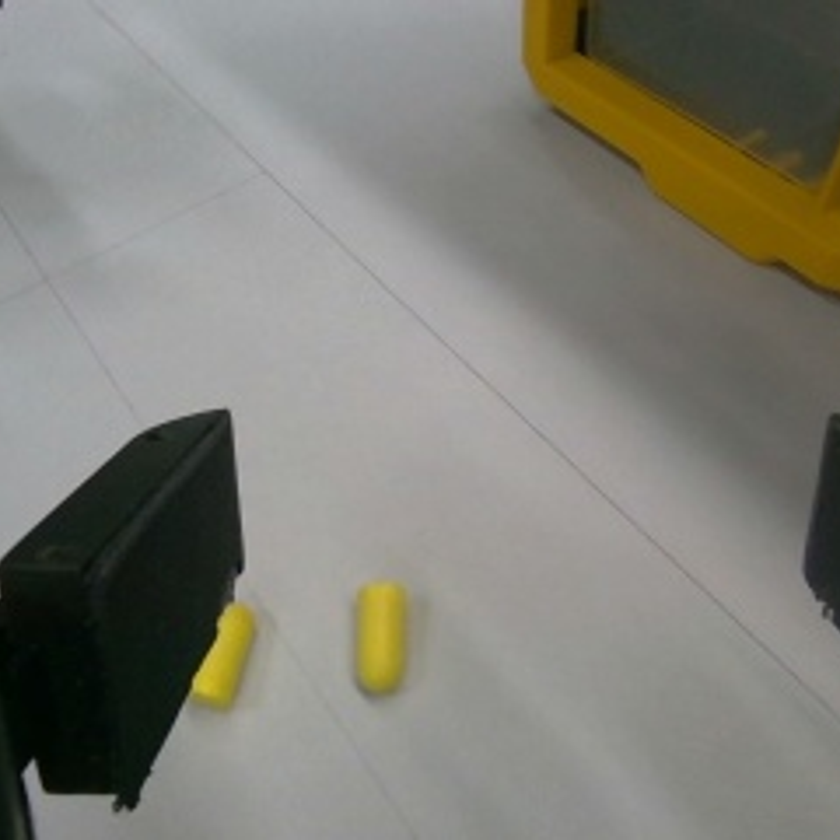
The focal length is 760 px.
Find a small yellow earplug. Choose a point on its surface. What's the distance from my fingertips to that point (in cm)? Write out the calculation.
Where the fingertips would meet: pixel (513, 463), depth: about 11.2 cm
Small yellow earplug: pixel (379, 600), depth: about 18.6 cm
Forward = object depth - fingertip depth = 18.6 - 11.2 = 7.4 cm
Right of the fingertips: about -2.7 cm
Down from the fingertips: about 3.8 cm
Total distance = sqrt(forward^2 + right^2 + down^2) = sqrt(7.4^2 + (-2.7)^2 + 3.8^2) = 8.7 cm
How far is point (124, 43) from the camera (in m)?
0.363
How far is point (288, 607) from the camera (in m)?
0.199
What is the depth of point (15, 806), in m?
0.047
